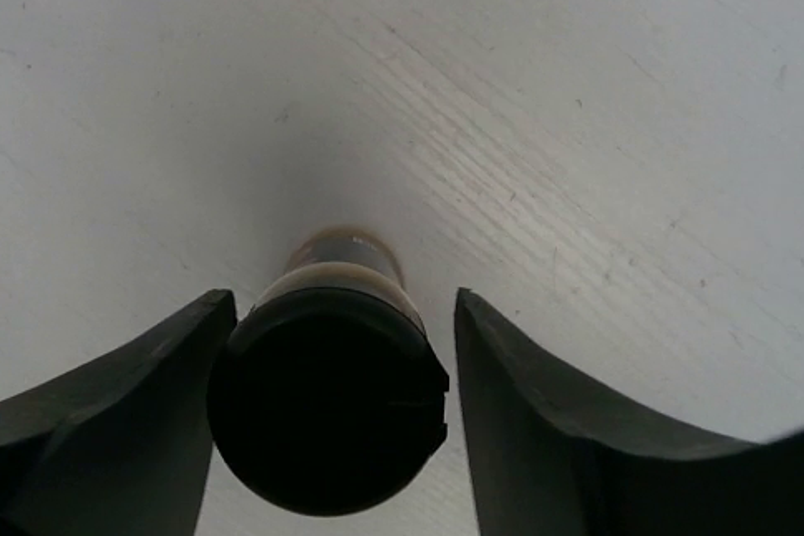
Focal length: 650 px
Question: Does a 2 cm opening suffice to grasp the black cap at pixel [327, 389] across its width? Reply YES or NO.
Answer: NO

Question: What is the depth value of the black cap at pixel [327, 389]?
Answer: approx. 107 mm

